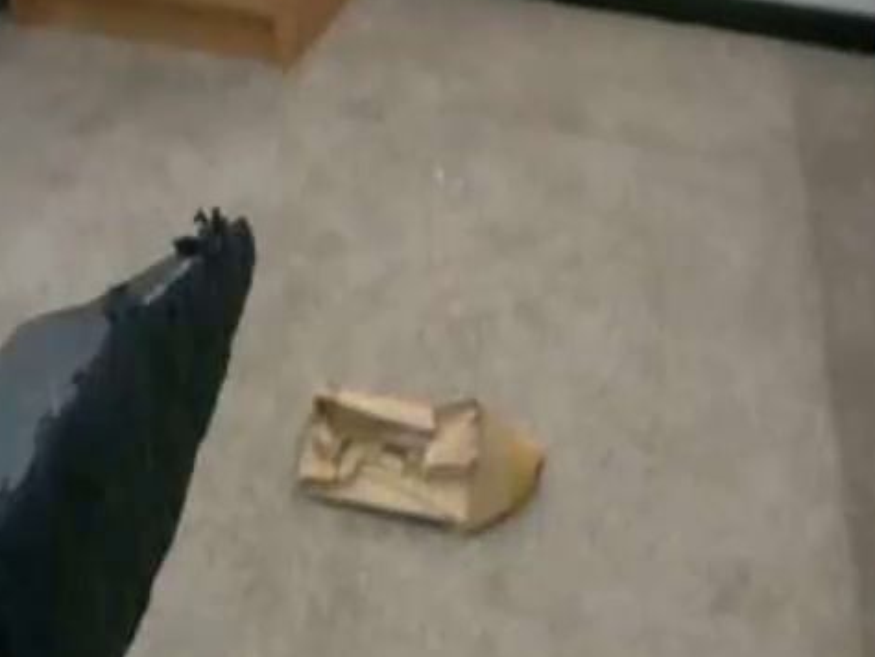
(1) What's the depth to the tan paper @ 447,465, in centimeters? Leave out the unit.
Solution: 65.4
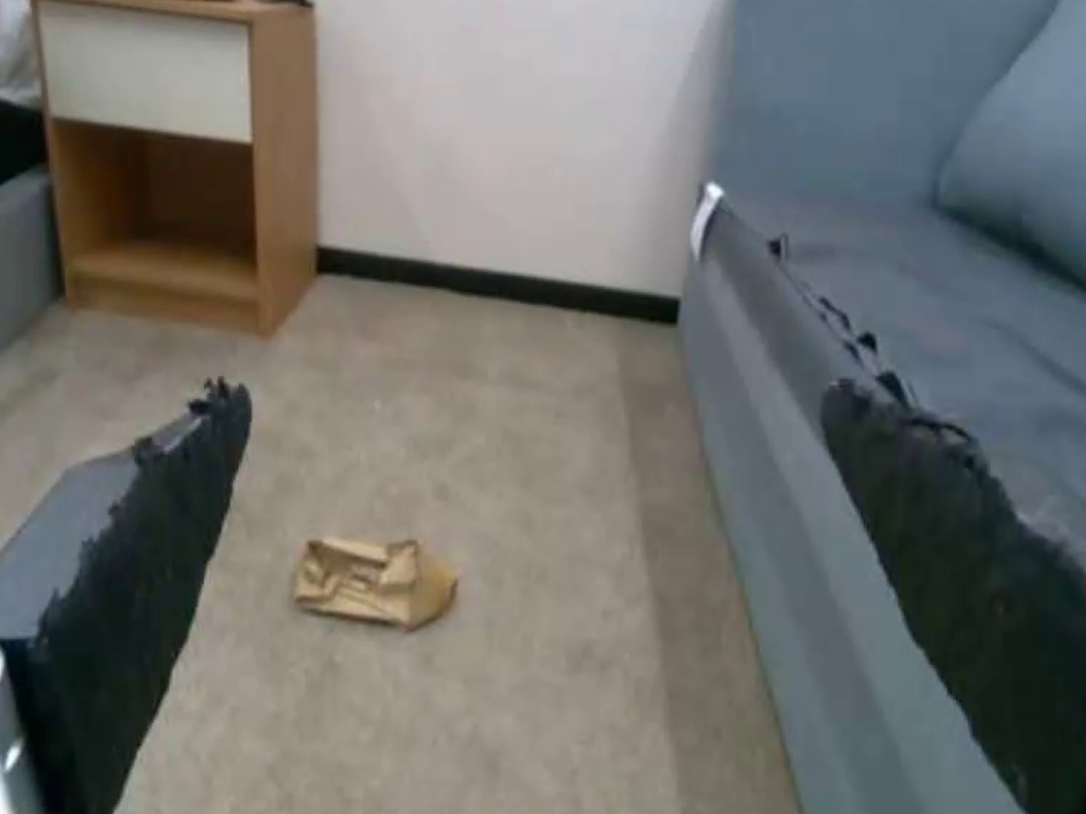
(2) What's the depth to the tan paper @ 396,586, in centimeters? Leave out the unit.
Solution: 79.3
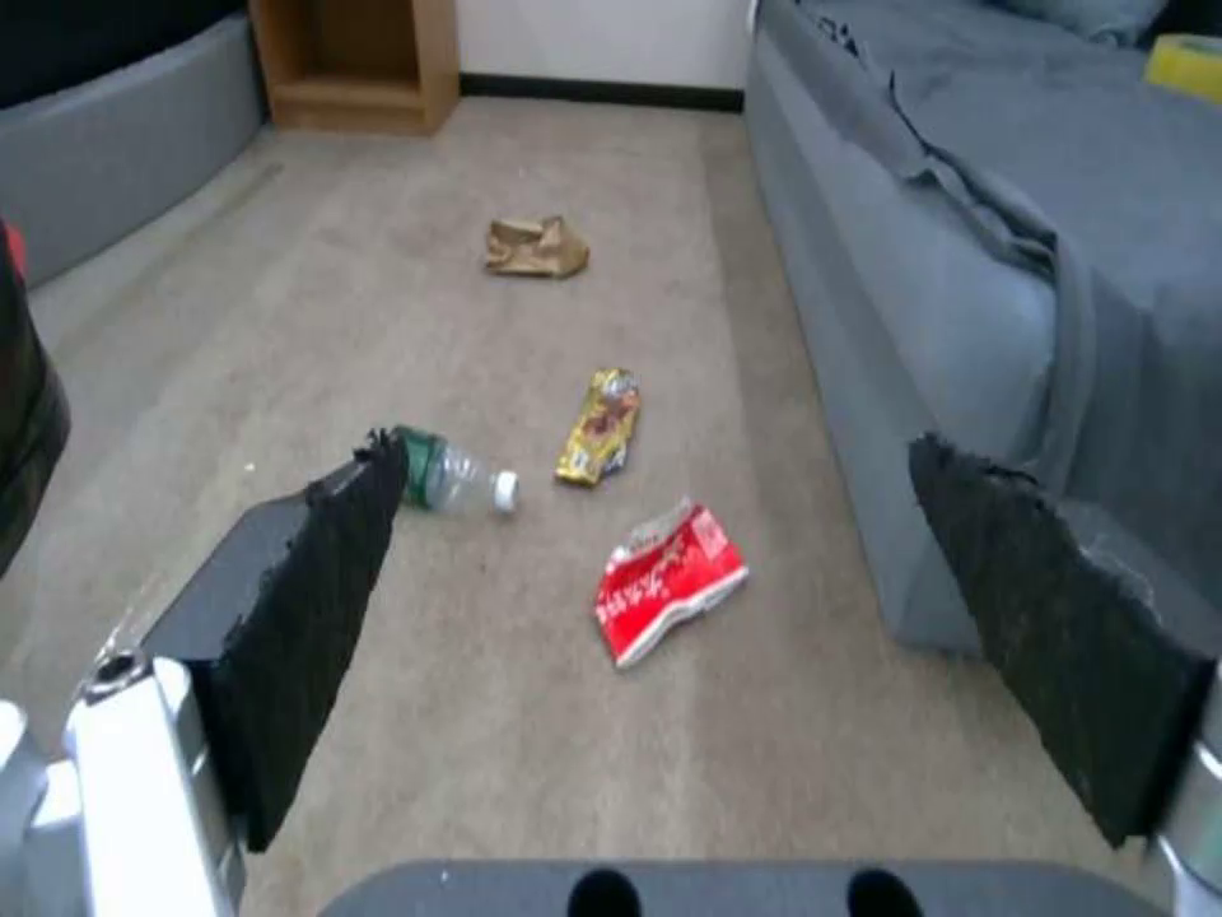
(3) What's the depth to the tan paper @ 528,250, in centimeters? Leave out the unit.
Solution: 107.2
